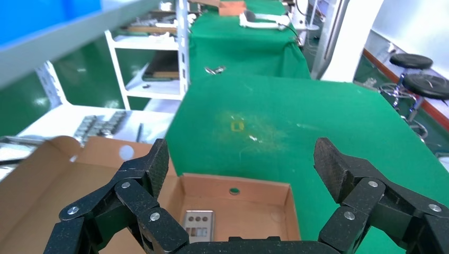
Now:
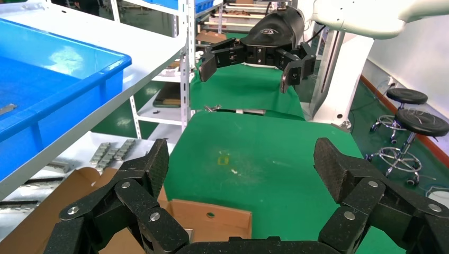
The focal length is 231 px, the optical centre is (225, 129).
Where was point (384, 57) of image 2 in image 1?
[384, 23]
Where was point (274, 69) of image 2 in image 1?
[277, 29]
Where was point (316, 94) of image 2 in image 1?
[318, 62]
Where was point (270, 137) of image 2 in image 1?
[289, 98]
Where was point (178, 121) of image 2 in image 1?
[174, 95]
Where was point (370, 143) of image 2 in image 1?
hidden
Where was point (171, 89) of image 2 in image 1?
[161, 61]
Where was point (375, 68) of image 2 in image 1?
[374, 36]
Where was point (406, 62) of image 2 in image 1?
[408, 26]
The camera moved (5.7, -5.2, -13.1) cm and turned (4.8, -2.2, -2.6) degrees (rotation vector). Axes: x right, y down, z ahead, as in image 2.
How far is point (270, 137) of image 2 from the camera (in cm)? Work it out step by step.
Same point in image 1: (289, 98)
Lens distortion: small
With the camera's turn undone = (289, 98) rotated by (-4.8, 2.2, 2.6) degrees = (299, 120)
Shift in x = 299 - 270 = 29 px
Pixels from centre = 299 - 225 = 74 px
Depth = (focal length * move right - pixels from centre * move ahead) / shift = (231 * 5.7 - 74 * (-13.1)) / 29 = (1316.7 - (-969.4)) / 29 = 2286.1 / 29 = 78.8 cm
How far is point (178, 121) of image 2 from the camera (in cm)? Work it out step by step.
Same point in image 1: (174, 95)
Lens distortion: small
With the camera's turn undone = (174, 95) rotated by (-4.8, 2.2, 2.6) degrees = (185, 113)
Shift in y = 113 - 121 = -8 px, too small to triangulate
Depth by eye ~ 166.6 cm
